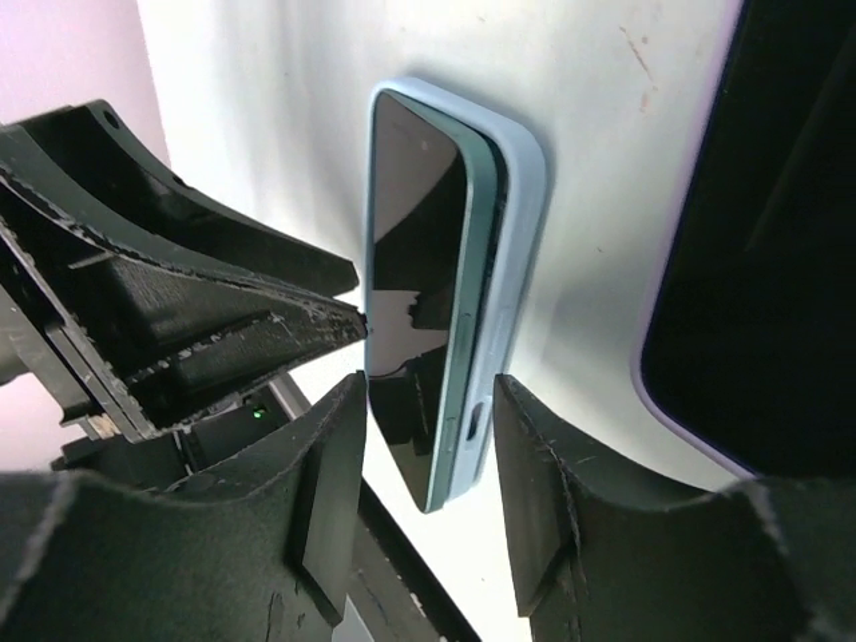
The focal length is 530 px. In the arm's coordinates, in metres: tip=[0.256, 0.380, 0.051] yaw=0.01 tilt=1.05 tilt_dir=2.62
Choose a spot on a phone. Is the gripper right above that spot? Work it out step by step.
Phone: pixel (408, 266)
Where the gripper would land: (468, 370)
Gap right in the image: about -0.034 m
Gap up in the image: about 0.022 m
Image right, in the arm's axes = (cos(yaw), sin(yaw)) = (cos(0.01), sin(0.01)) = (1.000, 0.010)
Image up, in the arm's axes = (-sin(yaw), cos(yaw)) = (-0.010, 1.000)
Move = gap right * image right + gap up * image up = -0.034 * (1.000, 0.010) + 0.022 * (-0.010, 1.000) = (-0.034, 0.022) m
New position = tip + move = (0.256, 0.380) + (-0.034, 0.022) = (0.222, 0.402) m
Length of the move = sqrt((-0.034)^2 + 0.022^2) = 0.040 m
Lined up (within 0.02 m)? 0.040 >= 0.02, so no
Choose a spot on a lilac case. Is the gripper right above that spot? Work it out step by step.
Lilac case: pixel (763, 266)
Where the gripper would land: (468, 370)
Gap right in the image: about 0.070 m
Gap up in the image: about 0.050 m
Image right, in the arm's axes = (cos(yaw), sin(yaw)) = (cos(0.01), sin(0.01)) = (1.000, 0.010)
Image up, in the arm's axes = (-sin(yaw), cos(yaw)) = (-0.010, 1.000)
Move = gap right * image right + gap up * image up = 0.070 * (1.000, 0.010) + 0.050 * (-0.010, 1.000) = (0.070, 0.051) m
New position = tip + move = (0.256, 0.380) + (0.070, 0.051) = (0.326, 0.431) m
Length of the move = sqrt(0.070^2 + 0.051^2) = 0.087 m
Lined up (within 0.02 m)? 0.087 >= 0.02, so no
